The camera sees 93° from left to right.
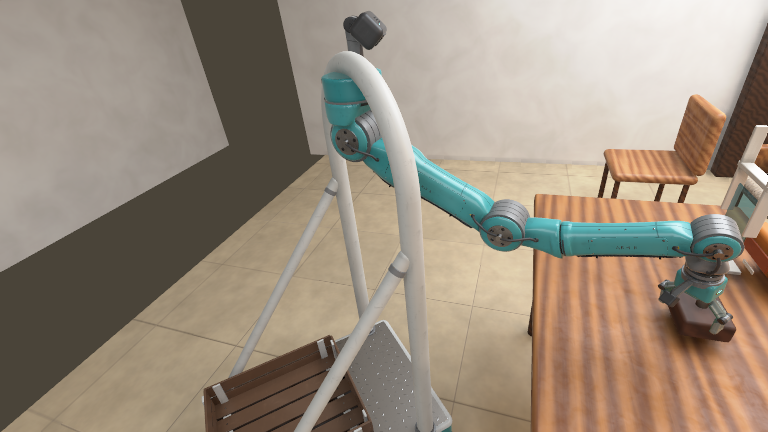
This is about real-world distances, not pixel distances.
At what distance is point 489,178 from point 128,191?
3.65 meters

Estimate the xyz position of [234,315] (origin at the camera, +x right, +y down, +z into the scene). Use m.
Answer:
(-0.907, 0.604, 2.237)

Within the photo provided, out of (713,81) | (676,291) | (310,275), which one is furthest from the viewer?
(713,81)

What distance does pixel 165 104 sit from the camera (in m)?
4.12

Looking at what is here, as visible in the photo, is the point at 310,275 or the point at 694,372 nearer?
the point at 694,372

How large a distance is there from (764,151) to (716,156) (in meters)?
1.20

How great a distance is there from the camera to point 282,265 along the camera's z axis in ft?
8.58

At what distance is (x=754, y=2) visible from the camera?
100.18 inches

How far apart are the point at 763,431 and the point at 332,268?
2.12 metres

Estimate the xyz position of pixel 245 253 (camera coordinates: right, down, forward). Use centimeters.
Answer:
(-104.9, 28.4, 279.1)

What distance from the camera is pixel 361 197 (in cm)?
337.2

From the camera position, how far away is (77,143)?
3.34 metres

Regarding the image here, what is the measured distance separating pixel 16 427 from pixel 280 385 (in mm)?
1376

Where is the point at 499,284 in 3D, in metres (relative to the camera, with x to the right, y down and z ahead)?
(0.700, 0.415, 2.233)

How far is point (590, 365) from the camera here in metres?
0.87

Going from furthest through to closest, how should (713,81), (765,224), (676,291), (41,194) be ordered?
(41,194) > (713,81) > (765,224) > (676,291)

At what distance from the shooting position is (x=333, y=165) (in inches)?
49.84

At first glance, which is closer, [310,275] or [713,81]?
[310,275]

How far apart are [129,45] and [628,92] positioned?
467.6 centimetres

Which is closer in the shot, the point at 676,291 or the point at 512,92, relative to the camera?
the point at 676,291

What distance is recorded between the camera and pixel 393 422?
1343mm

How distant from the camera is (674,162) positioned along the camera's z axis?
232.1 cm

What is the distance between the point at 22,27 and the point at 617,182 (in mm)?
4542
